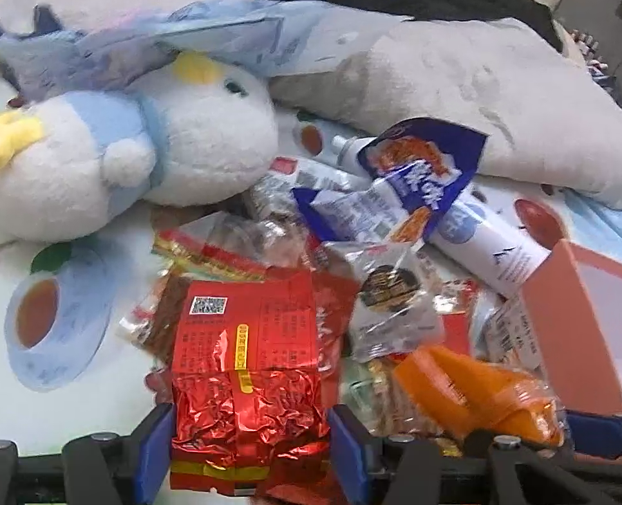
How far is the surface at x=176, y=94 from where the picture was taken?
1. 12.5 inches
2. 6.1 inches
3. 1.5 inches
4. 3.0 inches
1

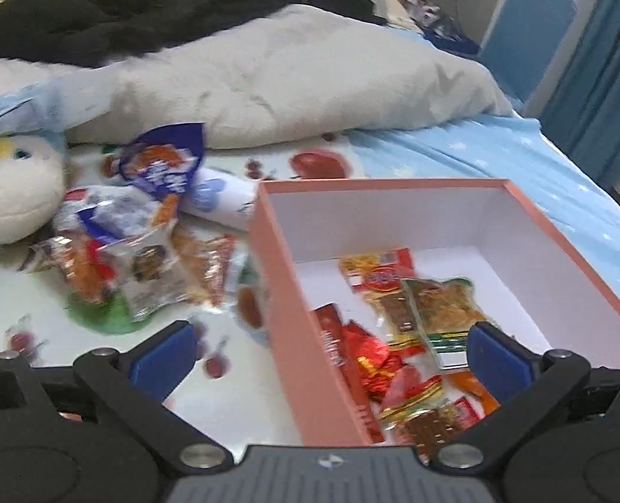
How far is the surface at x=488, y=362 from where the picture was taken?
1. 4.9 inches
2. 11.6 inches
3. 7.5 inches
1

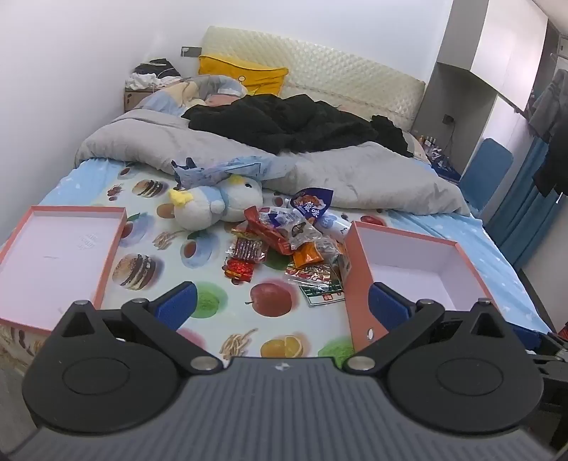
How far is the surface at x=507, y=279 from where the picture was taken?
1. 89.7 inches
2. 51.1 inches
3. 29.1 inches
3

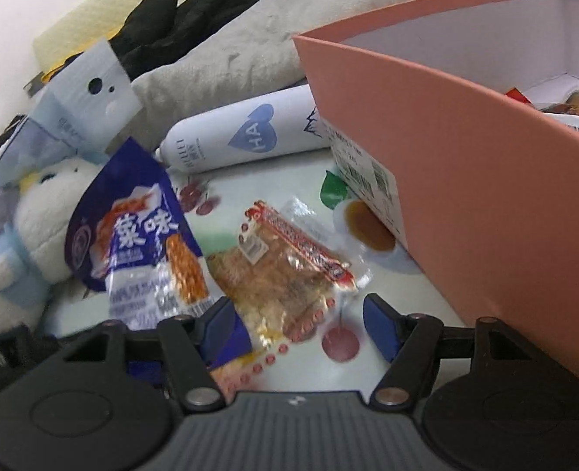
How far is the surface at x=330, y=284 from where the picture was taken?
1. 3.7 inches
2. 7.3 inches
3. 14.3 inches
2

